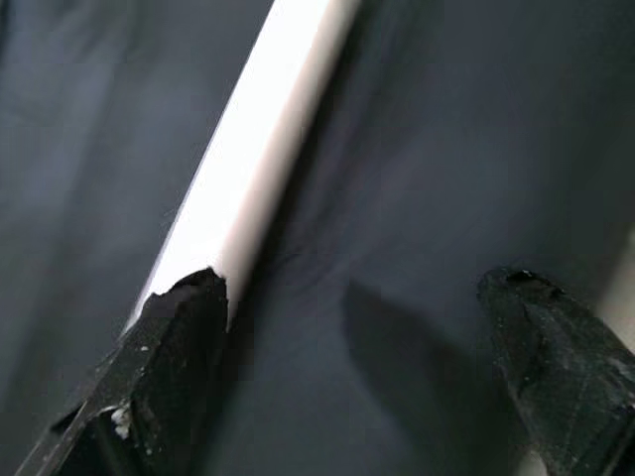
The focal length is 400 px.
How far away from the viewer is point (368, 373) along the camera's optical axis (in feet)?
0.44

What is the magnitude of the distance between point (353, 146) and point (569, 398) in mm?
103

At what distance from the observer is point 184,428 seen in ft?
0.24

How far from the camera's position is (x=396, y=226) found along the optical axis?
0.463 ft

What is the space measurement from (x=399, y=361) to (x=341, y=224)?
51 millimetres

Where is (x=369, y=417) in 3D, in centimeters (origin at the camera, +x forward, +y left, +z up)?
(13.0, -1.7, -6.0)

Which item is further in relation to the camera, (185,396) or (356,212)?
(356,212)

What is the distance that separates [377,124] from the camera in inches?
5.75

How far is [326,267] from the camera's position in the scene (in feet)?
0.48

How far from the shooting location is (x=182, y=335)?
0.245 feet

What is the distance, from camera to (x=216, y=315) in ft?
0.30

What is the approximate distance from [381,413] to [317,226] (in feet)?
0.21

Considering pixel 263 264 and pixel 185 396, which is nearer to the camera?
pixel 185 396

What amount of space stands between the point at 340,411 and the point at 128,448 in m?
0.09

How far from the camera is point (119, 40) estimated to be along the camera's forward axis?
0.644 feet

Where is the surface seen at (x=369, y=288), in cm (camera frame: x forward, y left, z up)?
(13.9, -1.8, -1.8)

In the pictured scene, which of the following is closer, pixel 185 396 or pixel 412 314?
pixel 185 396

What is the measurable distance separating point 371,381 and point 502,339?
0.06 meters

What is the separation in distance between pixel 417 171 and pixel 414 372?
0.222ft

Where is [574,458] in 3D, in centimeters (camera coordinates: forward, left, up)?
(6.9, -4.4, -3.9)

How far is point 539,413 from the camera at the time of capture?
0.249ft
